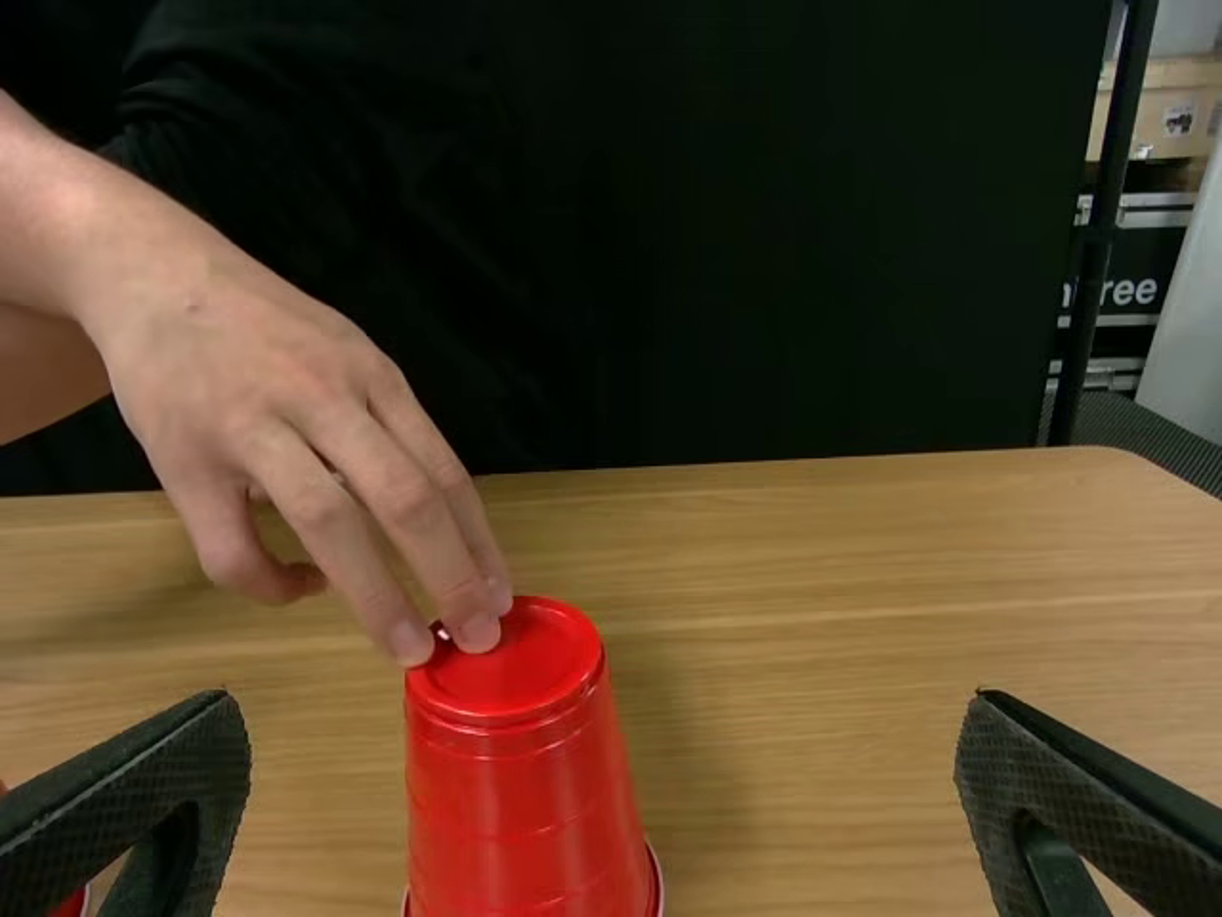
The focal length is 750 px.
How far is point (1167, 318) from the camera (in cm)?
201.3
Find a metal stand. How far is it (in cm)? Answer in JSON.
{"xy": [1131, 46], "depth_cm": 69.8}
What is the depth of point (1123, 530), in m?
0.517
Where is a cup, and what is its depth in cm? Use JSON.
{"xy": [524, 816], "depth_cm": 21.6}
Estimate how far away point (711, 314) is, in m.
0.676
